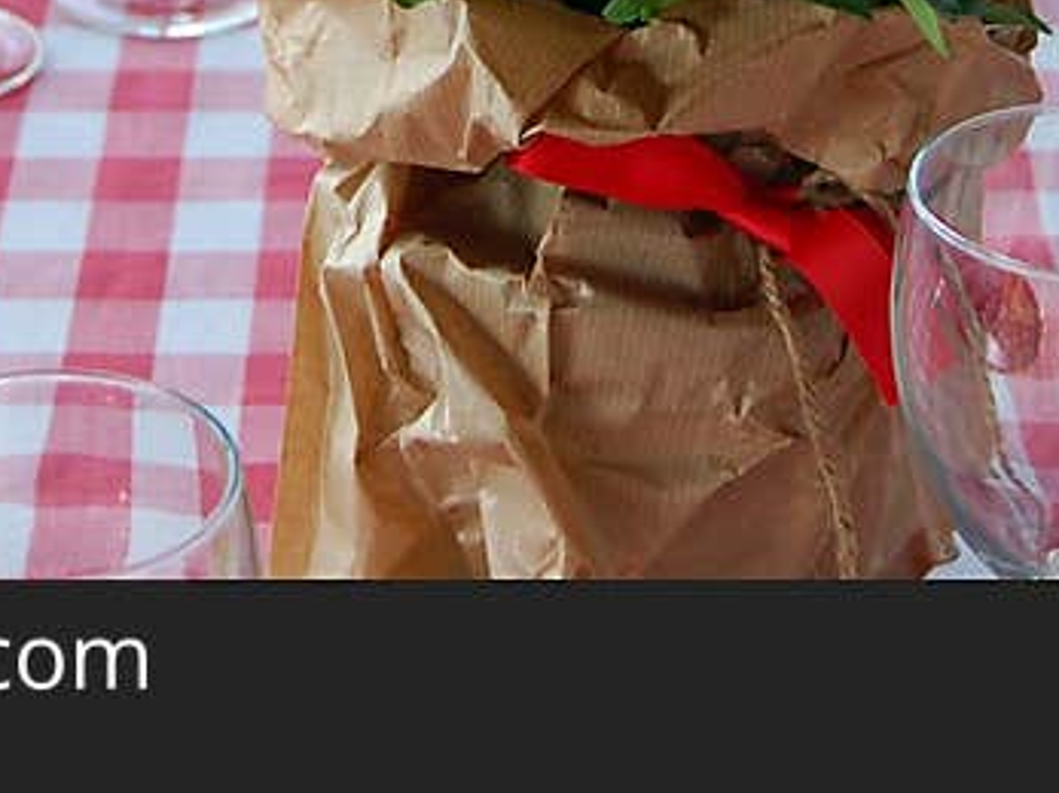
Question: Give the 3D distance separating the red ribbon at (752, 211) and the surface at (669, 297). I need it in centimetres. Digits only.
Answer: 3.0

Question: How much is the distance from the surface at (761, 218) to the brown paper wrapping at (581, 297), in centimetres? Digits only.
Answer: 4.6

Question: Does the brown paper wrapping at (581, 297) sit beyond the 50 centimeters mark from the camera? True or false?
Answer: true

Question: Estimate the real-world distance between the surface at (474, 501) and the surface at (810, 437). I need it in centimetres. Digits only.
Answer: 8.1

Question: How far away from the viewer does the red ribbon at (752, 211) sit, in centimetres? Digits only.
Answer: 116.8

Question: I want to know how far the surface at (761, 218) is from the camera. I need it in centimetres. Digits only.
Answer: 116.8

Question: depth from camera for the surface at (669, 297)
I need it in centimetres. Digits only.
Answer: 118.0

